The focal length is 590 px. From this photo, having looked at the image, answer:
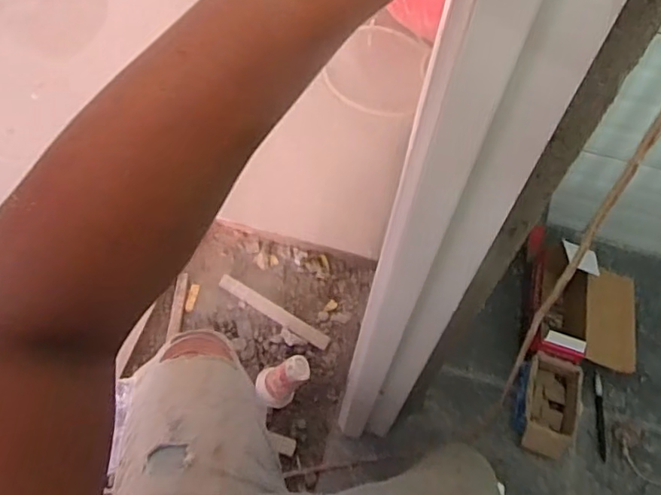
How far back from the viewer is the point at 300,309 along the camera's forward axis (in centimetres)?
108.2

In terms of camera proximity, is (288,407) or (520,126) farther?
(288,407)

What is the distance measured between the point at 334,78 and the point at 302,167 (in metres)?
0.214

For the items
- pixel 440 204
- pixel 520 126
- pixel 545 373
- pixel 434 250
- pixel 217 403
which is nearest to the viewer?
pixel 520 126

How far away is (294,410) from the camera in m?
0.976

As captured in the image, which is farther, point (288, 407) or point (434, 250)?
point (288, 407)

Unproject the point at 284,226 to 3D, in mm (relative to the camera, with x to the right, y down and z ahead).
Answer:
(-106, -49, 1354)

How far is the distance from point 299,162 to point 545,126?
103.9 centimetres

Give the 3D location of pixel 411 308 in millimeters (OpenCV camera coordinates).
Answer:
(75, 56, 551)

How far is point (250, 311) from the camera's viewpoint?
41.27 inches

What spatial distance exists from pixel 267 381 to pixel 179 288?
23.5cm

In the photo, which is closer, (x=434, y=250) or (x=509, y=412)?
(x=434, y=250)

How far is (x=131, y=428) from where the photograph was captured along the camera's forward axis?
0.672m

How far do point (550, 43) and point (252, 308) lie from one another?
81.4 cm

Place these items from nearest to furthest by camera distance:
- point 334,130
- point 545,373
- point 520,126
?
point 520,126, point 545,373, point 334,130

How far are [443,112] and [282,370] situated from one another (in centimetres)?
66.7

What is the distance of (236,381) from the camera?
72.5cm

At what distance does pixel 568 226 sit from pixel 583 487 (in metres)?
0.483

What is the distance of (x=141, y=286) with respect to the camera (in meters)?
0.287

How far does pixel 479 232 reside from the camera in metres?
0.440

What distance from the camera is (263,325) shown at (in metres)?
1.032

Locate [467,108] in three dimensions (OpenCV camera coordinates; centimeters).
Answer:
(7.8, -7.9, 33.4)
